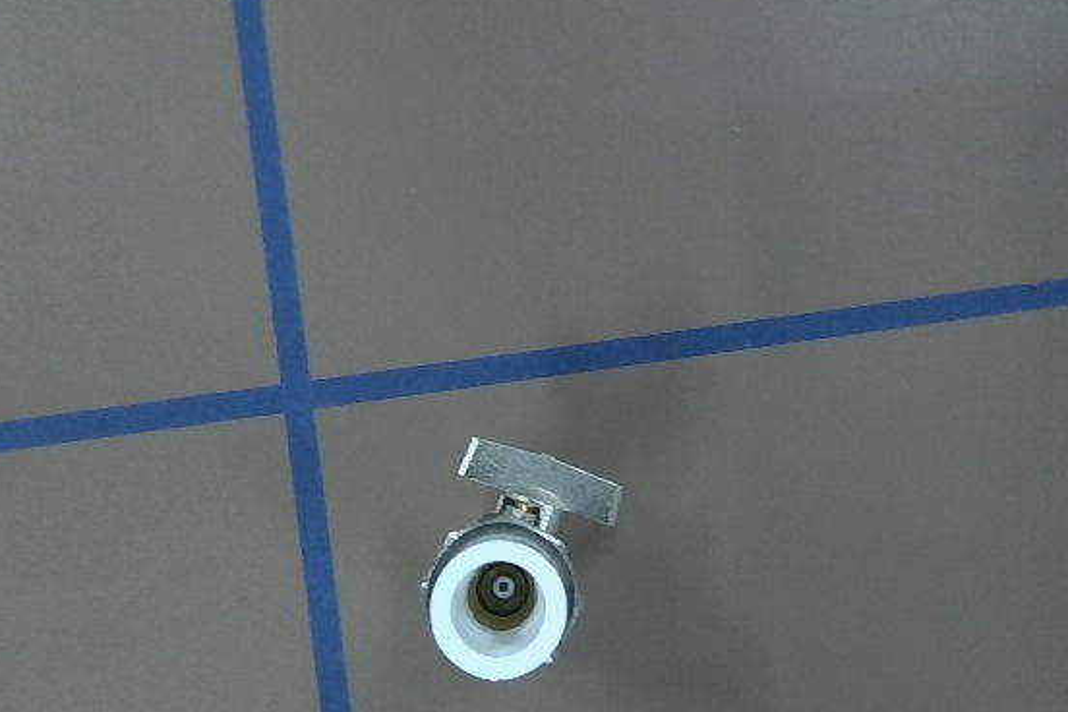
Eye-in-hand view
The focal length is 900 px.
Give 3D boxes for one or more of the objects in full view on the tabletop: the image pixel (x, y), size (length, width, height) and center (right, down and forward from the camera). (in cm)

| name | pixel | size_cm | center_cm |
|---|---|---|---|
| metal valve | [502, 598] | [5.8, 4.9, 9.1] | [-0.6, 5.8, 27.3] |

